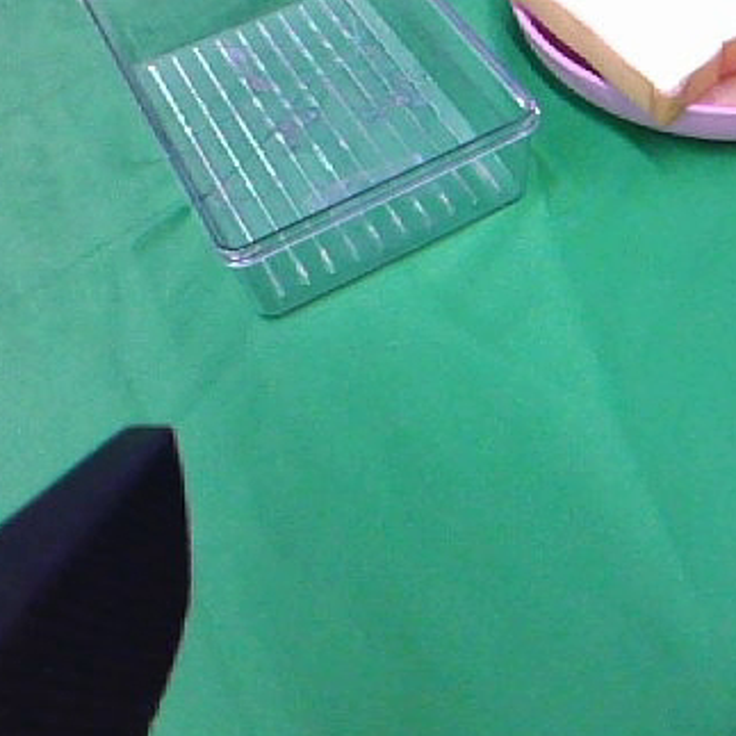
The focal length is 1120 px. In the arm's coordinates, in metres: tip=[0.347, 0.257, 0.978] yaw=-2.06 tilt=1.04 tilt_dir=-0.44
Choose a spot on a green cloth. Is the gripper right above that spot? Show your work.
Green cloth: pixel (497, 479)
Where the gripper would land: below the picture
Error right in the picture ≈ -0.010 m
Error up in the picture ≈ 0.116 m
Picture right, in the arm's axes = (cos(yaw), sin(yaw)) = (cos(-2.06), sin(-2.06)) = (-0.470, -0.883)
Picture up, in the arm's axes = (-sin(yaw), cos(yaw)) = (0.883, -0.470)
Move = error right * picture right + error up * picture up = -0.010 * (-0.470, -0.883) + 0.116 * (0.883, -0.470) = (0.107, -0.046) m
Goal = tip + move = (0.347, 0.257) + (0.107, -0.046) = (0.454, 0.211) m
Distance to move = sqrt(0.107^2 + (-0.046)^2) = 0.116 m
Lined up (within 0.02 m)? 0.116 >= 0.02, so no
